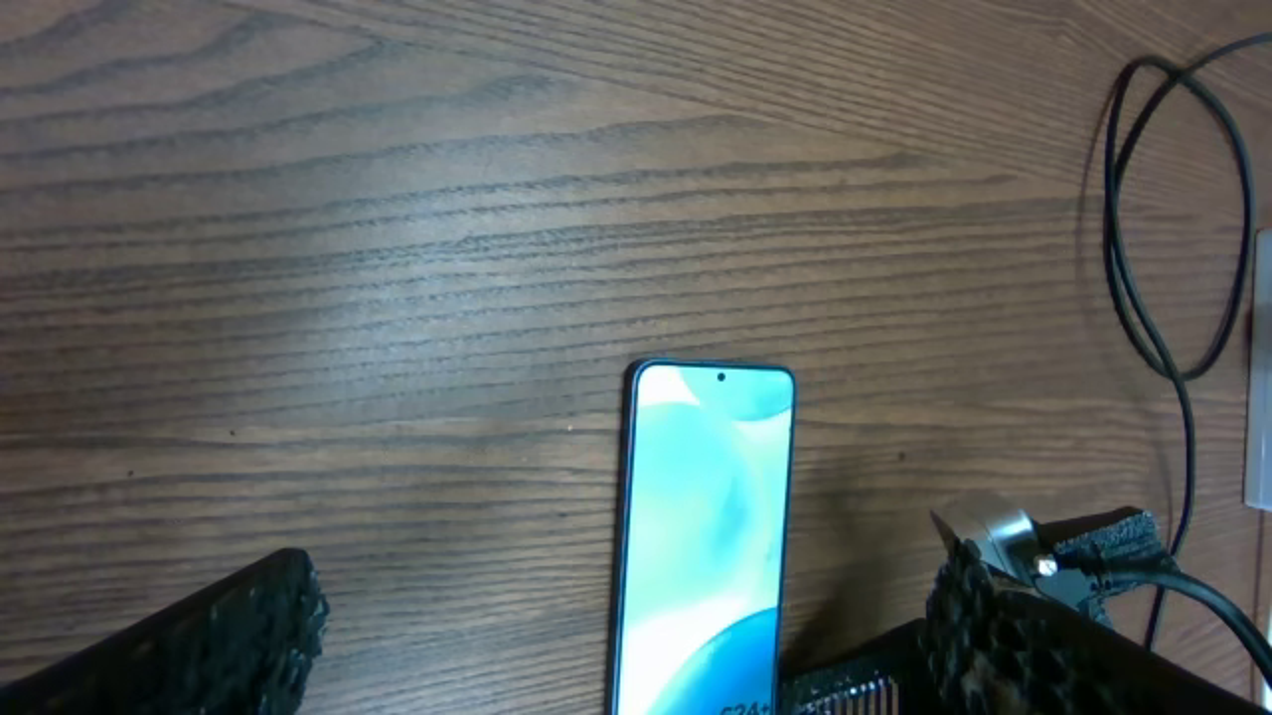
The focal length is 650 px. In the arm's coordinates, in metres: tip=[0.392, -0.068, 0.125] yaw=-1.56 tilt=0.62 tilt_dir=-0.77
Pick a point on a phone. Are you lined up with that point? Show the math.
Phone: pixel (708, 414)
Spot straight below the gripper: (452, 450)
Gap right in the image ≈ 0.095 m
Gap up in the image ≈ 0.009 m
Image right, in the arm's axes = (cos(yaw), sin(yaw)) = (cos(-1.56), sin(-1.56)) = (0.011, -1.000)
Image up, in the arm's axes = (-sin(yaw), cos(yaw)) = (1.000, 0.011)
Move = gap right · image right + gap up · image up = 0.095 · (0.011, -1.000) + 0.009 · (1.000, 0.011) = (0.010, -0.095) m
Goal = tip + move = (0.392, -0.068) + (0.010, -0.095) = (0.402, -0.163) m
Length of the move = √(0.010² + (-0.095)²) = 0.096 m
Lined up (within 0.02 m)? 0.096 ≥ 0.02, so no
